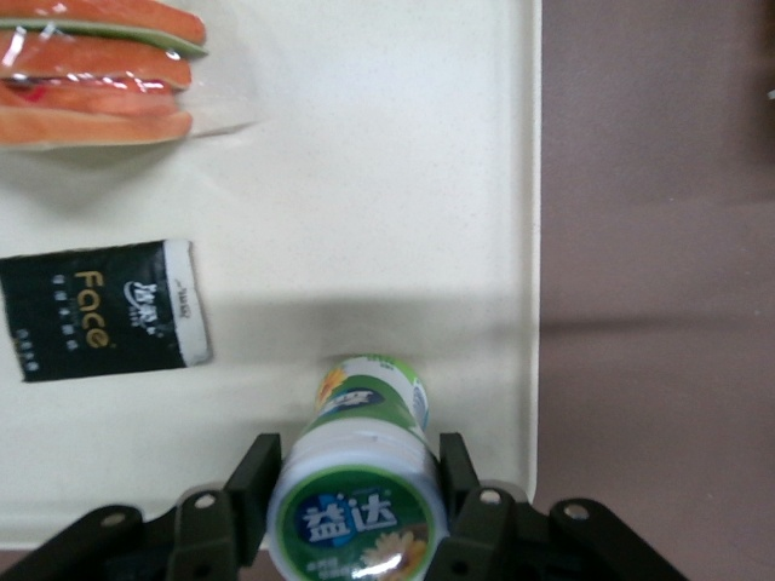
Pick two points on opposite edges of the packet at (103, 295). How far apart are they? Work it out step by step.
Actual span: about 5.2 cm
Endpoints: (98, 250), (112, 375)
Span in the image = sqrt((112 - 98)^2 + (375 - 250)^2) = 126 px
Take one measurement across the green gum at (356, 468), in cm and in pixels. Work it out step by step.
Actual span: about 4.5 cm
Endpoints: (282, 468), (436, 468)
Span in the image = 436 - 282 = 154 px
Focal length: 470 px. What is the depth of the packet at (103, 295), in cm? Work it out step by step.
Depth = focal length * actual span / span in the image = 470 * 5.2 / 126 = 19.4 cm
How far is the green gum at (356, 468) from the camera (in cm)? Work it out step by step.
Depth = focal length * actual span / span in the image = 470 * 4.5 / 154 = 13.7 cm
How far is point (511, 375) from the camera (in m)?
0.212
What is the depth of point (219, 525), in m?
0.097
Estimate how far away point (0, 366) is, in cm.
22.5
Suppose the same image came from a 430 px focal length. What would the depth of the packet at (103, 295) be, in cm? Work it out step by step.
Depth = focal length * actual span / span in the image = 430 * 5.2 / 126 = 17.7 cm
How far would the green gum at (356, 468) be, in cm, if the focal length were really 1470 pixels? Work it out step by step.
Depth = focal length * actual span / span in the image = 1470 * 4.5 / 154 = 43.0 cm
